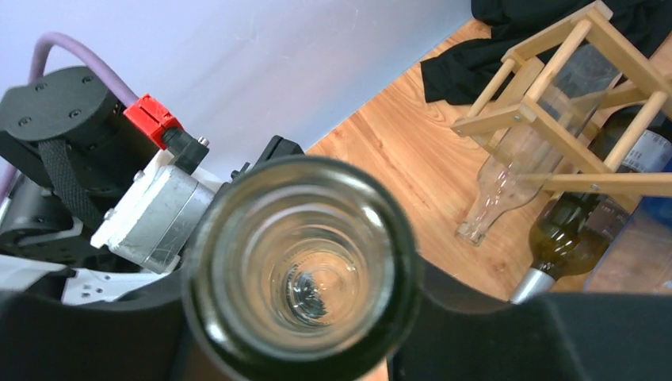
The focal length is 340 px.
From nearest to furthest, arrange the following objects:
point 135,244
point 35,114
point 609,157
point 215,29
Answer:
point 135,244
point 35,114
point 609,157
point 215,29

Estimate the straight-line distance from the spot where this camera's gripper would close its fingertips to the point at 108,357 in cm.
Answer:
10.4

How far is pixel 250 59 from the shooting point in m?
0.603

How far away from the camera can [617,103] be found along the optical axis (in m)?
0.380

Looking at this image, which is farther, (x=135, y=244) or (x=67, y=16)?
(x=67, y=16)

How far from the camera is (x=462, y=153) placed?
0.574m

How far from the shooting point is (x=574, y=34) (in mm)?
316

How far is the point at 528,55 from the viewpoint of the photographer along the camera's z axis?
1.333 ft

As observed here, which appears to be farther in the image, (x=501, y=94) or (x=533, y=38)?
(x=501, y=94)

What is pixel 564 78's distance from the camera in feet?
1.362

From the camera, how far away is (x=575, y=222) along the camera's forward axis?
0.362 metres

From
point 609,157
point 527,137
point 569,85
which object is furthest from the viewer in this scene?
point 569,85

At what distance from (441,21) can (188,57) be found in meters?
0.511

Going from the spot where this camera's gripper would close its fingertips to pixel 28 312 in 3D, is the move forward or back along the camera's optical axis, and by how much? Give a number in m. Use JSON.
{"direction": "back", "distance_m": 0.113}

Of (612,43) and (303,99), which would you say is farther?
(303,99)

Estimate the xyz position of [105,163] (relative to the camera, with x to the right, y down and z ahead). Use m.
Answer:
(-0.132, -0.015, 0.196)

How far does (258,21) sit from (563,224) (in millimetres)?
528

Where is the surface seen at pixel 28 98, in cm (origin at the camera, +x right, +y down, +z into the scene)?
(-17.2, -5.1, 19.0)

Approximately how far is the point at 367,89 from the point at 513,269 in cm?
47.2

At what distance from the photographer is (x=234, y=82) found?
2.034 ft

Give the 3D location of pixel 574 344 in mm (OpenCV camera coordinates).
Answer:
(22, 14, 31)

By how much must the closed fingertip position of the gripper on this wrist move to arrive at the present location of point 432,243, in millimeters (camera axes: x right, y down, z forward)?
(162, 66, 385)

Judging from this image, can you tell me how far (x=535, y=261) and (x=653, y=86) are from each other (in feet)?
0.676

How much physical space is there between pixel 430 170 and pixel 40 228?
51.6 centimetres

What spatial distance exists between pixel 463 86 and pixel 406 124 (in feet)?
0.393

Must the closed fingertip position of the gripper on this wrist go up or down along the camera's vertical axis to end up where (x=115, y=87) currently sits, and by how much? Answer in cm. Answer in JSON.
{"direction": "up", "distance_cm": 7.0}

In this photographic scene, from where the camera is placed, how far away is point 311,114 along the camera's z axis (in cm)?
74.2
